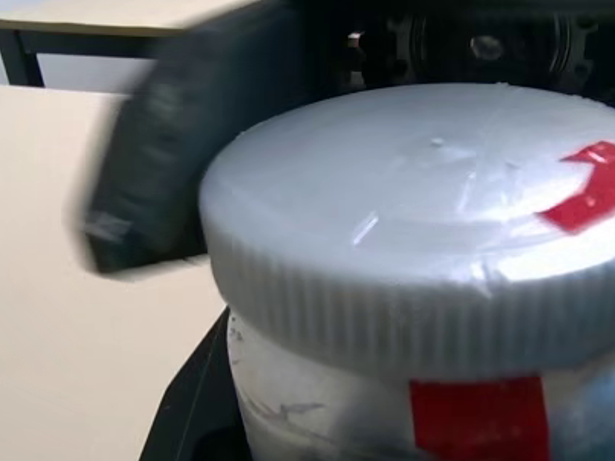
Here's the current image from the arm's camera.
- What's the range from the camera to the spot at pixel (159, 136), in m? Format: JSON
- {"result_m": 0.082}
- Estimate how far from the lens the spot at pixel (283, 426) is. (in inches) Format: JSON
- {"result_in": 2.8}
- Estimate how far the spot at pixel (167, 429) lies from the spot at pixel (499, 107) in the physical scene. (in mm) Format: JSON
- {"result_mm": 66}
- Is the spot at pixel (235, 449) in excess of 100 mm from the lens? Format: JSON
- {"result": false}
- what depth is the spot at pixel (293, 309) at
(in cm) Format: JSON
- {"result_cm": 6.3}
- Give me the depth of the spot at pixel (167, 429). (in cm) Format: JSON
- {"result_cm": 8.3}
